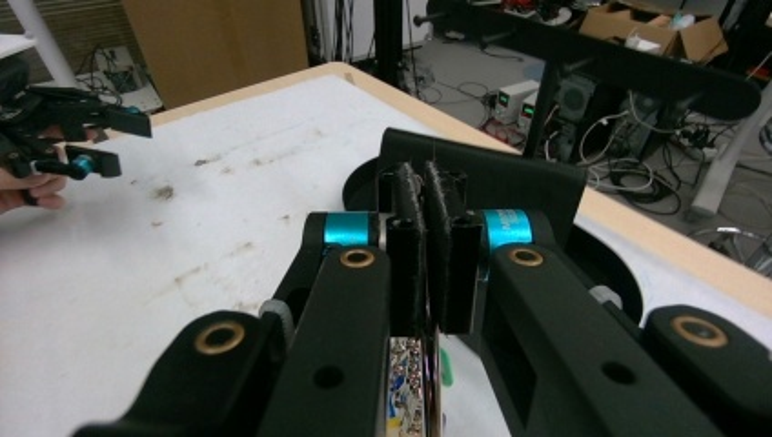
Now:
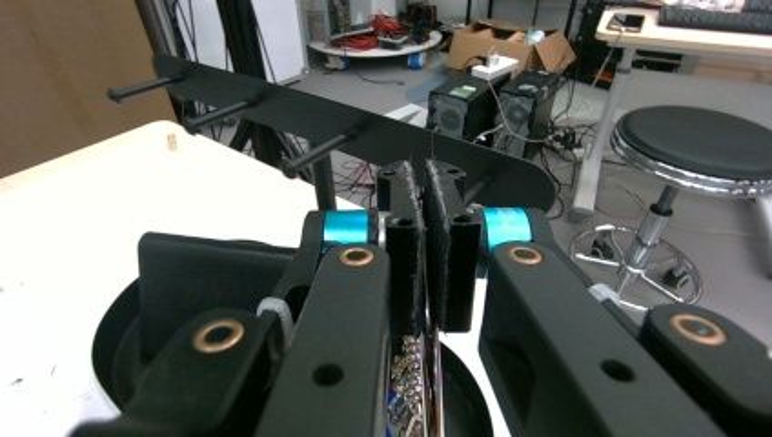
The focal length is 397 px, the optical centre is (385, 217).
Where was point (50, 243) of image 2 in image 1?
[281, 138]
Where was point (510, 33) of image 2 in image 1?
[653, 16]
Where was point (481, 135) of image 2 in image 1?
[603, 119]
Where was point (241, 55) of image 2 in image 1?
[385, 15]
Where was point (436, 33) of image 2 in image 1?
[565, 10]
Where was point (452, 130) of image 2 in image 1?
[573, 110]
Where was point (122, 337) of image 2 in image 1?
[350, 203]
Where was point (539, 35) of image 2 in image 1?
[688, 21]
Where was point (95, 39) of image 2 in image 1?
out of view
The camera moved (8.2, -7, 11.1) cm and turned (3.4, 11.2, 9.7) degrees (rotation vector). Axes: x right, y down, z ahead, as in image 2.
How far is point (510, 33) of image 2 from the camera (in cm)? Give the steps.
Same point in image 1: (653, 16)
Lens distortion: small
With the camera's turn undone = (653, 16) rotated by (-3.4, -11.2, -9.7) degrees = (517, 31)
Shift in x = 517 - 510 = 7 px, too small to triangulate
Depth by eye: about 236.0 cm
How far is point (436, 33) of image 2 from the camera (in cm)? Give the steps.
Same point in image 1: (565, 10)
Lens distortion: small
With the camera's turn undone = (565, 10) rotated by (-3.4, -11.2, -9.7) degrees = (443, 31)
Shift in x = 443 - 436 = 7 px, too small to triangulate
Depth by eye: about 287.7 cm
